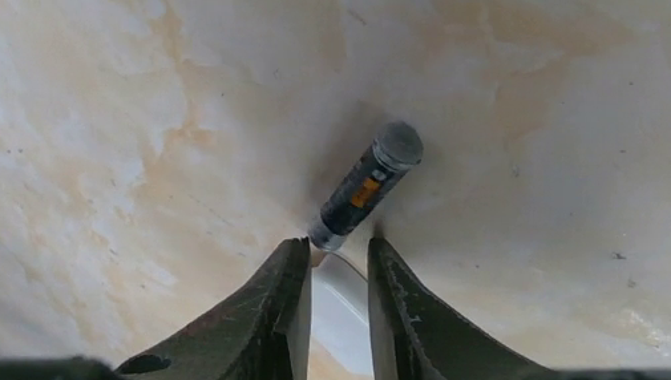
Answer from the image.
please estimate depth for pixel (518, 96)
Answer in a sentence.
Pixel (518, 96) has a depth from the camera of 0.102 meters.
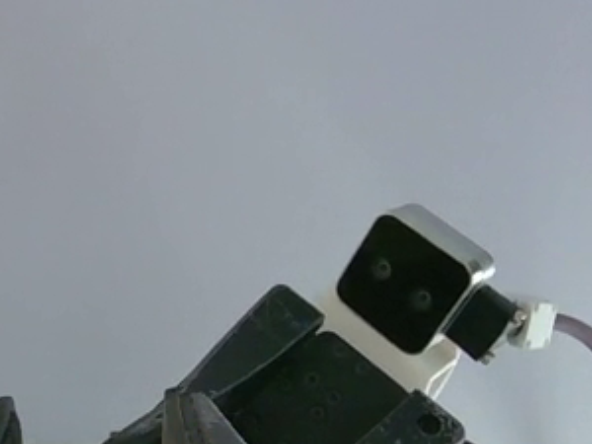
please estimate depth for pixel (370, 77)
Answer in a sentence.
Pixel (370, 77) has a depth from the camera of 0.819 meters.
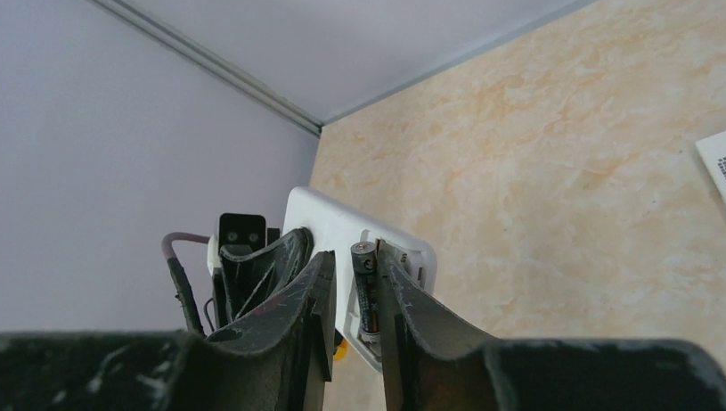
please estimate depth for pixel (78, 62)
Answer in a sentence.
Pixel (78, 62) has a depth from the camera of 0.629 meters.
